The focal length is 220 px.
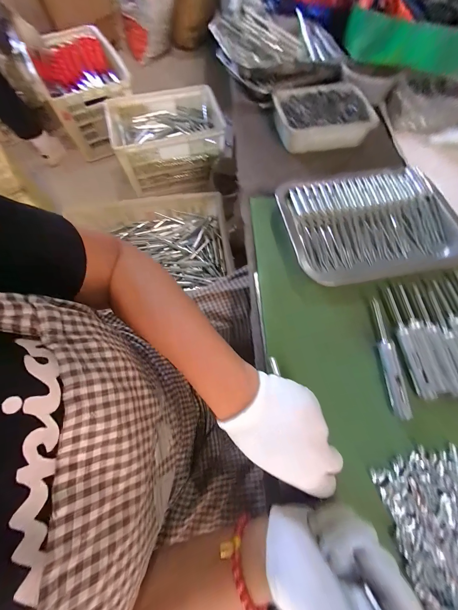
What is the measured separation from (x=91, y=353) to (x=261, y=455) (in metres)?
0.164

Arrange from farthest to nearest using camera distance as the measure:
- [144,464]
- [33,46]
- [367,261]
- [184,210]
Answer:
1. [33,46]
2. [184,210]
3. [367,261]
4. [144,464]

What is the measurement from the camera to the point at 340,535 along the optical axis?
189 millimetres

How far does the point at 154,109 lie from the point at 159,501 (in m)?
1.349

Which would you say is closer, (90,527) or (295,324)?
(90,527)

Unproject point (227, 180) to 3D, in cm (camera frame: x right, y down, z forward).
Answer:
(-0.6, -57.6, 102.9)

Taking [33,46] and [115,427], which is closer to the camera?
[115,427]

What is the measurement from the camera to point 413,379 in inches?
10.95

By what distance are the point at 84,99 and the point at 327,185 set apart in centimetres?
120.8

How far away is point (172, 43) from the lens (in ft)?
4.580

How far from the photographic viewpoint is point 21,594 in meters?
0.106

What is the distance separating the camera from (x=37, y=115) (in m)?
1.026

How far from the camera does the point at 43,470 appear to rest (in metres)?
0.131

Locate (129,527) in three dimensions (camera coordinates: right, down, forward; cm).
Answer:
(-6.7, 15.1, 15.0)

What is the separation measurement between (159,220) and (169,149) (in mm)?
376

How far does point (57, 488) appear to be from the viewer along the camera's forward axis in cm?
13.1

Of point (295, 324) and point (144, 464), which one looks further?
point (295, 324)

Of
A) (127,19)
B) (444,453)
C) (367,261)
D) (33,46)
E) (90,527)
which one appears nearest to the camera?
(90,527)

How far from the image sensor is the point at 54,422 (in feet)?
0.461

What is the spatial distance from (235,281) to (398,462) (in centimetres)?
37.2

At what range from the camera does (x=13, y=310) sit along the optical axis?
0.136 meters

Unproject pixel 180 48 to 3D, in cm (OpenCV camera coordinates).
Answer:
(-31.1, -165.4, 142.8)

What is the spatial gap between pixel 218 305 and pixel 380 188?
0.340m
